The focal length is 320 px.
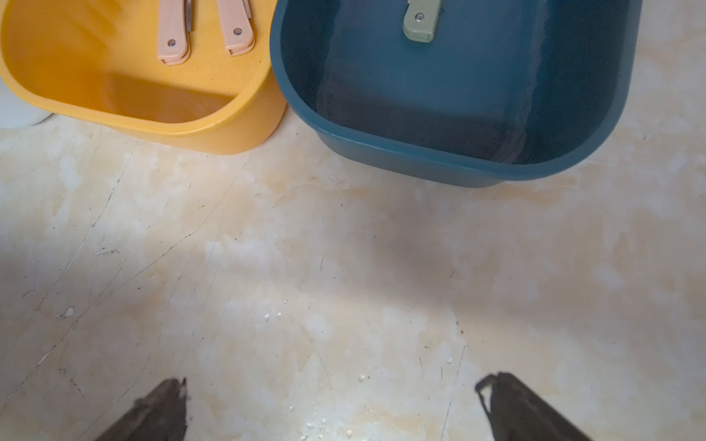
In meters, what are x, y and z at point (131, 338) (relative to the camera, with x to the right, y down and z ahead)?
(-0.149, 0.074, 0.201)

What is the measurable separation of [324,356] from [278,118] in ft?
0.48

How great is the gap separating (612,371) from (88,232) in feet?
1.14

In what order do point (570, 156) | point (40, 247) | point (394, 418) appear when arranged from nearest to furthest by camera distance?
point (570, 156) → point (394, 418) → point (40, 247)

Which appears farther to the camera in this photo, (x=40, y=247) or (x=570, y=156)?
(x=40, y=247)

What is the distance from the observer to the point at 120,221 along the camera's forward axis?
0.21 m

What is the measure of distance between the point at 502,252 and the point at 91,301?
27.5 centimetres

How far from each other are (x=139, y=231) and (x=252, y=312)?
9.8 cm

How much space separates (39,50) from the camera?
18.2cm

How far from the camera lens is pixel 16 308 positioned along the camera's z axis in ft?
0.67

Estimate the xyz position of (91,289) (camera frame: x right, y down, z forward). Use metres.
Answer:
(-0.181, 0.045, 0.207)

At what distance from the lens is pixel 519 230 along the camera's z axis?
0.21 m

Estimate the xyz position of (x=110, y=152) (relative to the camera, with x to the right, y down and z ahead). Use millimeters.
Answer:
(-180, -47, 223)

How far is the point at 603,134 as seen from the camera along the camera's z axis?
0.482ft

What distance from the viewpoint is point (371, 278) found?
20.5cm

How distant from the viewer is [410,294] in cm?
20.3

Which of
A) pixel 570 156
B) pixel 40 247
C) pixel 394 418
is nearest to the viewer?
pixel 570 156

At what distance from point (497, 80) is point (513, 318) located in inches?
5.64

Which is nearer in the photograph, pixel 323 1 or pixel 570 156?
pixel 570 156

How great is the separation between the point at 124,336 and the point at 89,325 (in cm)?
2.7

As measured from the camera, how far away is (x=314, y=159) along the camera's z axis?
0.719 ft

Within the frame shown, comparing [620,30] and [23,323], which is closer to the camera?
[620,30]

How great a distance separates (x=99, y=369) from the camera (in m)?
0.20
